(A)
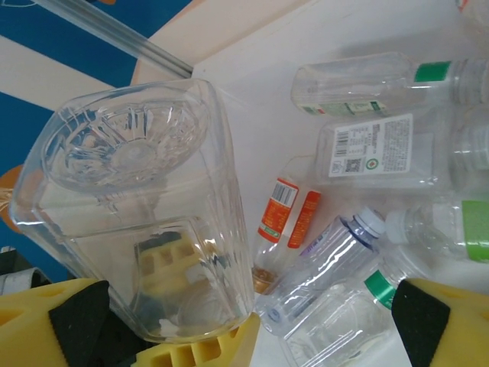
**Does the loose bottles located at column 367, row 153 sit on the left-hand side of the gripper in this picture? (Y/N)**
N.

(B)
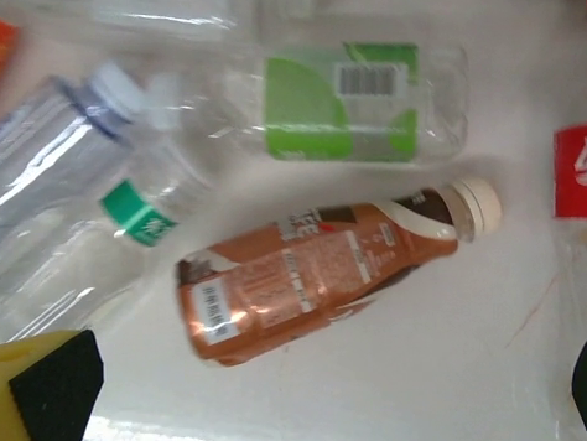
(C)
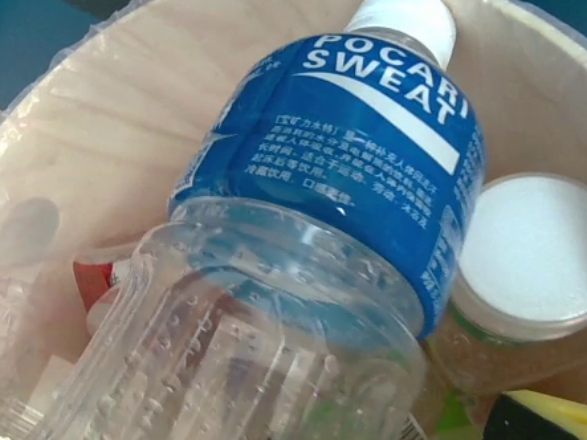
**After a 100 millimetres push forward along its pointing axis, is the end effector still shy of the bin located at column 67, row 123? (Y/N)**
Y.

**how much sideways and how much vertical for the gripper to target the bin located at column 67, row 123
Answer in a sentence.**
Slide 71 millimetres to the left and 11 millimetres up.

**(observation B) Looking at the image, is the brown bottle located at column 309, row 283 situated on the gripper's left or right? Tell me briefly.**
Easy: left.

